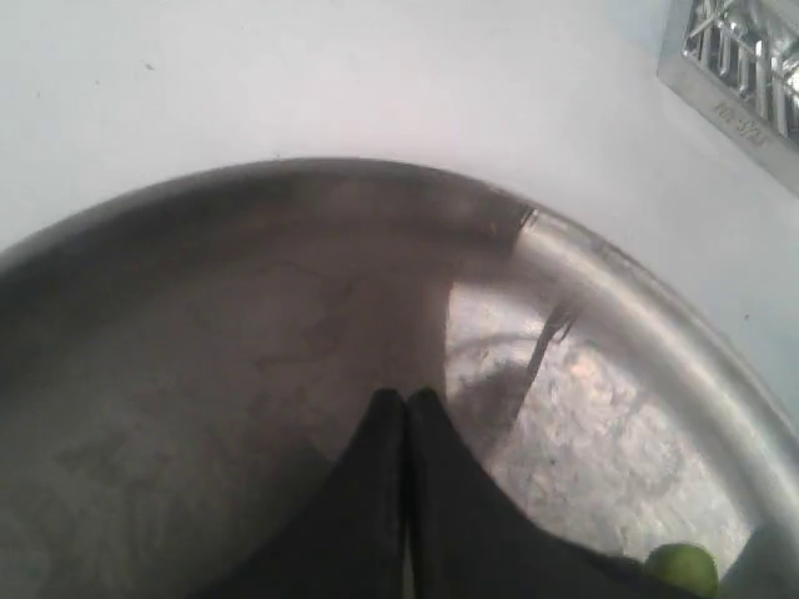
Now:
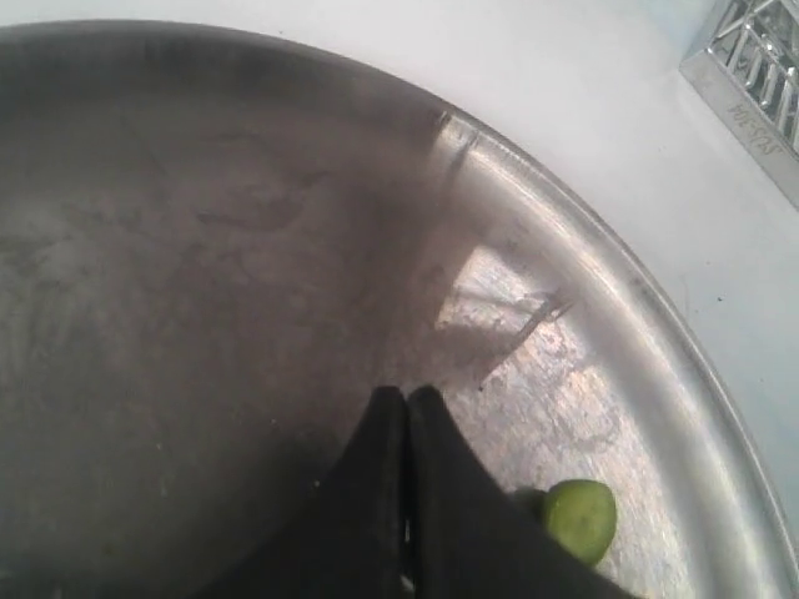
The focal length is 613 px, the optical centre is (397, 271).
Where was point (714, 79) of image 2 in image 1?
[695, 81]
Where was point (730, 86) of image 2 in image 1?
[712, 85]
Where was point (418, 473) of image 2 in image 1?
on the gripper
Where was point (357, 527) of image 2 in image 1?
on the gripper
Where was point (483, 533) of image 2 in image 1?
on the gripper
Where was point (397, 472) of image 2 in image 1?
on the gripper
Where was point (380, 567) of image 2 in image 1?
on the gripper
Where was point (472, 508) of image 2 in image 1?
on the gripper
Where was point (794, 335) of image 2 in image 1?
out of view
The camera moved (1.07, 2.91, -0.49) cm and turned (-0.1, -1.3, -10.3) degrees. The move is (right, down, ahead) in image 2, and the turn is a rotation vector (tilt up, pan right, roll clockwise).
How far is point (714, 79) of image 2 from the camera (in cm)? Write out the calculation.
In image 1: (695, 81)
Lens distortion: small
Without the rotation = (695, 81) rotated by (0.1, 1.3, 10.3) degrees = (742, 136)
Parallax in y = 136 - 79 = 57 px
Pixels from centre = 136 - 271 = -135 px
Depth = (focal length * move down - pixels from centre * move ahead) / parallax = (613 * 2.91 - (-135) * (-0.49)) / 57 = (1783.83 - 66.15) / 57 = 1717.68 / 57 = 30.1 cm
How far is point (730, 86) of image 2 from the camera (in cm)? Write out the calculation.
In image 1: (712, 85)
Lens distortion: small
Without the rotation = (712, 85) rotated by (0.1, 1.3, 10.3) degrees = (759, 143)
Parallax in y = 143 - 86 = 57 px
Pixels from centre = 143 - 271 = -128 px
Depth = (focal length * move down - pixels from centre * move ahead) / parallax = (613 * 2.91 - (-128) * (-0.49)) / 57 = (1783.83 - 62.72) / 57 = 1721.11 / 57 = 30.2 cm
